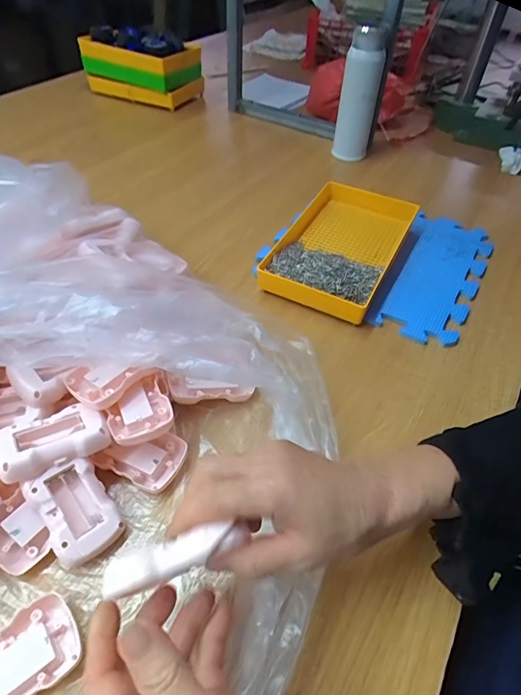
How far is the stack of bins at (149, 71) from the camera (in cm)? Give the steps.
Opposite edges: (83, 67), (203, 77)
Actual size ≈ 29.5 cm
Size in pixels = sqrt((203 - 83)^2 + (77 - 67)^2) = 120 px
Focal length ≈ 420 px
Depth = focal length * actual size / size in pixels = 420 * 29.5 / 120 = 103.2 cm
